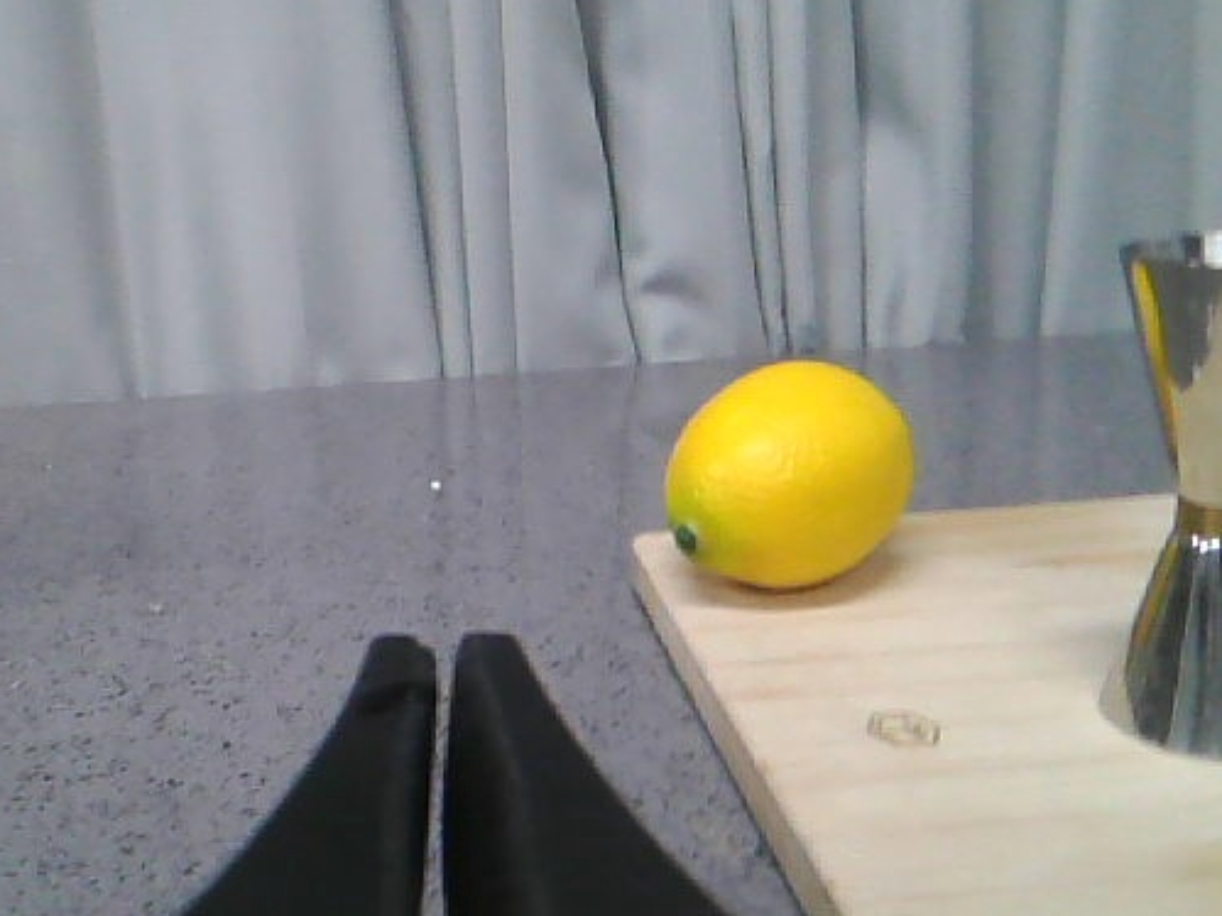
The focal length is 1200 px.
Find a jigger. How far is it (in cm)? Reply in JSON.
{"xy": [1169, 696], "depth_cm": 29.2}
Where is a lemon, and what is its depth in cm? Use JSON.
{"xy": [789, 473], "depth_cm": 35.8}
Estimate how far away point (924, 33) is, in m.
0.717
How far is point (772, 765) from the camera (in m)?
0.292
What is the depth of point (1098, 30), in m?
0.715
